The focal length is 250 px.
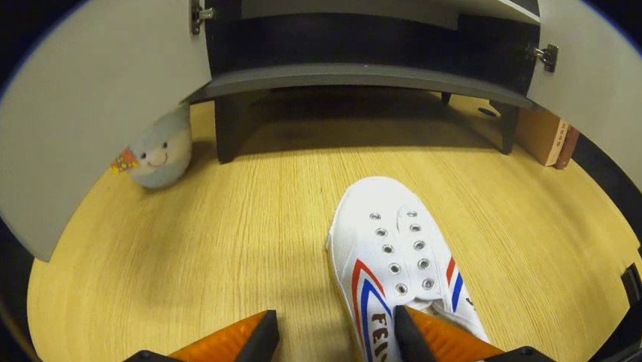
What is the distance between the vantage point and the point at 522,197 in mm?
260

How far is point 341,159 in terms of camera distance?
30.5 cm

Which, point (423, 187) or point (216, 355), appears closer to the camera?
point (216, 355)

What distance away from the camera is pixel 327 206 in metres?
0.234

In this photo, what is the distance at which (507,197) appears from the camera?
257 millimetres

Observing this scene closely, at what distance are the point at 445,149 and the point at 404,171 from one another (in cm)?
11.8

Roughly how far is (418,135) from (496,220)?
20.8 centimetres

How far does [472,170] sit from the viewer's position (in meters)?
0.302

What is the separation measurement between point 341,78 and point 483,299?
0.902ft

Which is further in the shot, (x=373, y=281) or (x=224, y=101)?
(x=224, y=101)

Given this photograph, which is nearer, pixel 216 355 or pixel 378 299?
pixel 216 355

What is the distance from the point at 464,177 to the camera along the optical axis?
0.937 feet

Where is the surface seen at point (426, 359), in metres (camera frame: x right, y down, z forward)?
(0.046, 0.088, 0.070)

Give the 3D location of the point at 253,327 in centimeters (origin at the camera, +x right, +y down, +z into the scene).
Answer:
(-4.1, 9.3, 11.1)

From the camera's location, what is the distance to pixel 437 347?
7.7 centimetres

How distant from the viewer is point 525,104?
0.255m

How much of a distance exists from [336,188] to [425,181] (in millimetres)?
112

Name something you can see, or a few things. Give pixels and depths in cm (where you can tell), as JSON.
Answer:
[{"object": "brown box", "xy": [547, 137]}, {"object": "white shoe", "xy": [395, 265], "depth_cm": 14.6}, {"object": "round plush toy", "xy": [162, 152]}, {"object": "wooden floor", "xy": [213, 250]}]
